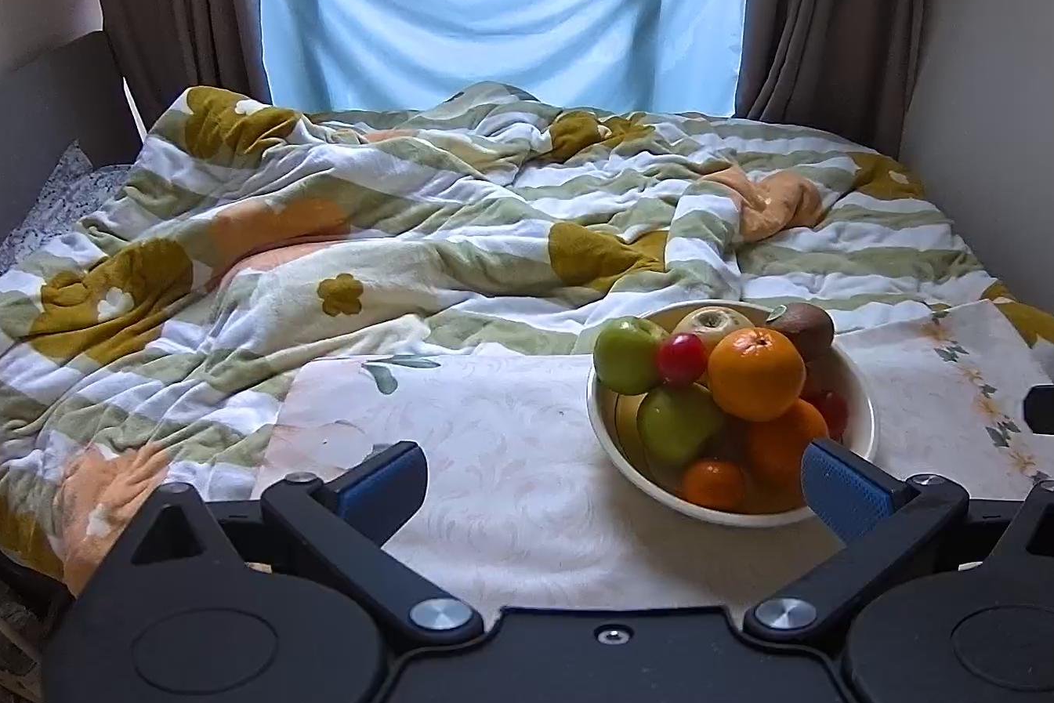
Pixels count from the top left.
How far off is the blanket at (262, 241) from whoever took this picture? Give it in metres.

Approximately 0.760 m

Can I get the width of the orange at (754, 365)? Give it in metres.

Approximately 0.055 m

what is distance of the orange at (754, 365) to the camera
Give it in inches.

Approximately 12.1 in

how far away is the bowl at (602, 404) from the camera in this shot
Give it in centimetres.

Approximately 35.8 cm

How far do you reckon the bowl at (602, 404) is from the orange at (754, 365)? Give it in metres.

Approximately 0.100 m

